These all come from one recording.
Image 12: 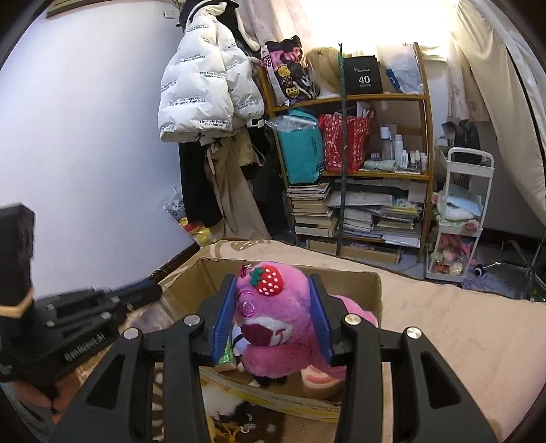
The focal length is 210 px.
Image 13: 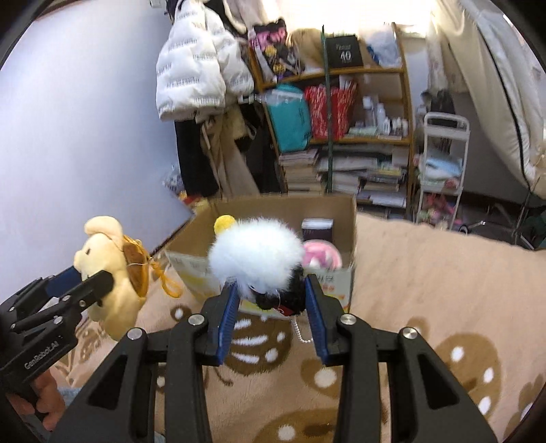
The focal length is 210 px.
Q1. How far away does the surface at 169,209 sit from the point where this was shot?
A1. It's about 122.8 cm away.

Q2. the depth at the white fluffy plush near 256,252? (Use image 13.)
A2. 12.1 cm or so.

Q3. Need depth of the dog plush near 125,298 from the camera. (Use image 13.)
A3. Looks like 12.8 cm.

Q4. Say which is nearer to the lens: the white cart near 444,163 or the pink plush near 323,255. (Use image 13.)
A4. The closer one is the pink plush.

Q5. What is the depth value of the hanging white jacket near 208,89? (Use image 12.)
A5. 62.3 cm.

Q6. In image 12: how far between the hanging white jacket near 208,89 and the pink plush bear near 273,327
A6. That's roughly 79.5 cm.

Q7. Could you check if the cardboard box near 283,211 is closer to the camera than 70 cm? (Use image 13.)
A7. yes

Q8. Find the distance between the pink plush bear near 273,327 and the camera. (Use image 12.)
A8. The depth is 9.8 cm.

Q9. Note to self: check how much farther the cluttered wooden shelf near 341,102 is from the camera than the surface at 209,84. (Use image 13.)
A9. About 10.7 cm further away.

